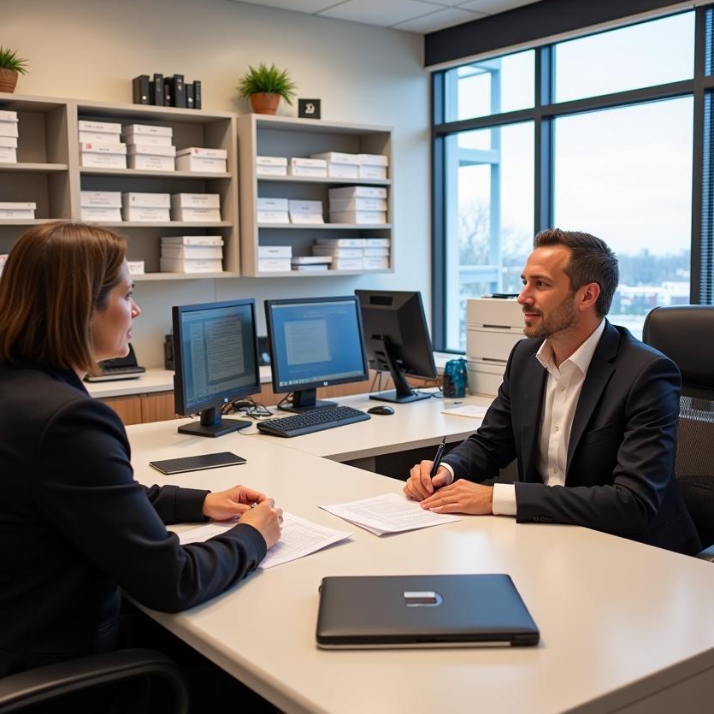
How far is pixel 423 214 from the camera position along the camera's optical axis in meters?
5.83

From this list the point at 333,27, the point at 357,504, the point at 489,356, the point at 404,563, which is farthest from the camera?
the point at 333,27

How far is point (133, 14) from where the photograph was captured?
4518mm

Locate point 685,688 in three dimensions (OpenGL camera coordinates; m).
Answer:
(0.47, -0.48, -1.28)

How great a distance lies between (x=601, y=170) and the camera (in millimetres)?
4873

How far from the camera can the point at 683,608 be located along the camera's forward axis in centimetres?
145

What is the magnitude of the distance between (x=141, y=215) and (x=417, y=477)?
2719 mm

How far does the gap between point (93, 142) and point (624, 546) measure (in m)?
3.30

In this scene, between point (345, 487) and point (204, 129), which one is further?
point (204, 129)

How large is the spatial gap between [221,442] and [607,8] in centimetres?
325

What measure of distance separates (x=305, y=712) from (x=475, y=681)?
0.77ft

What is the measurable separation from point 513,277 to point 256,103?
1.87 m

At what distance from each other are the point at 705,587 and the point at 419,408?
1970 mm

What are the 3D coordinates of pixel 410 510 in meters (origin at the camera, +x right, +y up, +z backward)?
(0.12, -0.35, -2.04)

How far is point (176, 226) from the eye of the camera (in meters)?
4.54

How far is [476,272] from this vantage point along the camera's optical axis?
18.6ft

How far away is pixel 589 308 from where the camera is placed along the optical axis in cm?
224

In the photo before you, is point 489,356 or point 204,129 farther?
point 204,129

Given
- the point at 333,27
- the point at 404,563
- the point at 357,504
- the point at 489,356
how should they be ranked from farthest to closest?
1. the point at 333,27
2. the point at 489,356
3. the point at 357,504
4. the point at 404,563

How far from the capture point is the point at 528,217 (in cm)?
531

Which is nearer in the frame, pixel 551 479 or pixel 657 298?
pixel 551 479

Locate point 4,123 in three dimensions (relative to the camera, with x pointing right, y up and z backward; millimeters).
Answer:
(-1576, 1044, -3901)

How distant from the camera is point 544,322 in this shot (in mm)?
2245
